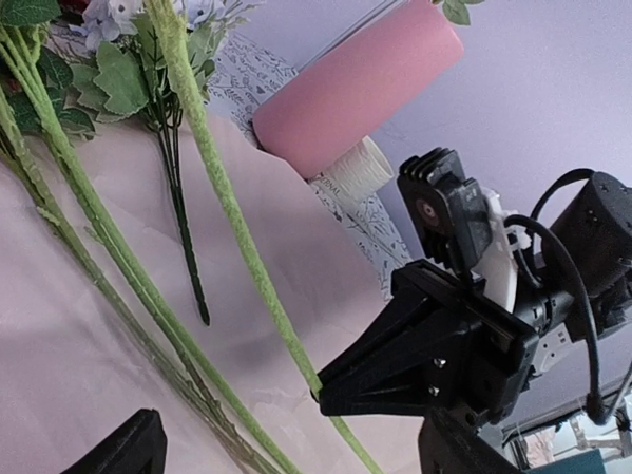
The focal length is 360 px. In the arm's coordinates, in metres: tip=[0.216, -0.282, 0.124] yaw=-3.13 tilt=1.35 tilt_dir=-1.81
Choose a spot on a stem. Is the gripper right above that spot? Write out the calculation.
Stem: pixel (87, 195)
Going straight down, the gripper lands at: (127, 460)
Offset right in the picture ≈ -0.079 m
Offset up in the picture ≈ 0.124 m
Picture right, in the arm's axes = (cos(yaw), sin(yaw)) = (cos(-3.13), sin(-3.13)) = (-1.000, -0.012)
Picture up, in the arm's axes = (-sin(yaw), cos(yaw)) = (0.012, -1.000)
Move = offset right × picture right + offset up × picture up = -0.079 × (-1.000, -0.012) + 0.124 × (0.012, -1.000) = (0.080, -0.123) m
Goal = tip + move = (0.216, -0.282) + (0.080, -0.123) = (0.296, -0.405) m
Distance to move = √(0.080² + (-0.123)²) = 0.147 m
Lined up (within 0.02 m)? 0.147 ≥ 0.02, so no
